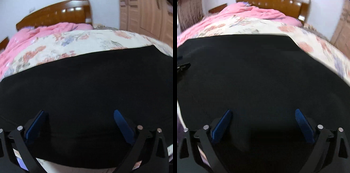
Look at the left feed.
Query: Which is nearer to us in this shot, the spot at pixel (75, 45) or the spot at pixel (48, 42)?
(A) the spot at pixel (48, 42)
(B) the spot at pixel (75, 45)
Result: (B) the spot at pixel (75, 45)
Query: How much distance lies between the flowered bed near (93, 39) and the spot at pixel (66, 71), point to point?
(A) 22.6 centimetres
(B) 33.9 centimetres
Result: (A) 22.6 centimetres
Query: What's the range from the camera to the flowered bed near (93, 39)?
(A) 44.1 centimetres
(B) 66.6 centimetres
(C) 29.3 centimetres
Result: (C) 29.3 centimetres
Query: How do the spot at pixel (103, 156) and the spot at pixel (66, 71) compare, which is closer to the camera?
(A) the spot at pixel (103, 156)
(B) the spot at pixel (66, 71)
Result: (A) the spot at pixel (103, 156)
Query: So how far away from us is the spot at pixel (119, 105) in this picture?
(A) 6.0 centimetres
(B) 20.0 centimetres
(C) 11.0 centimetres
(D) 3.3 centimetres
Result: (C) 11.0 centimetres
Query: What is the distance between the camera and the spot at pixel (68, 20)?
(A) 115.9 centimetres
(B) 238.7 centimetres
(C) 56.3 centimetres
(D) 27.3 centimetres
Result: (A) 115.9 centimetres
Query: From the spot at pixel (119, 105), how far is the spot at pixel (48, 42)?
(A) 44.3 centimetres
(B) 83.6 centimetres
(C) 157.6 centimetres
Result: (A) 44.3 centimetres
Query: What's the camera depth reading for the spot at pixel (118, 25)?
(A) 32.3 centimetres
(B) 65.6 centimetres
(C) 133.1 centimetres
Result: (C) 133.1 centimetres
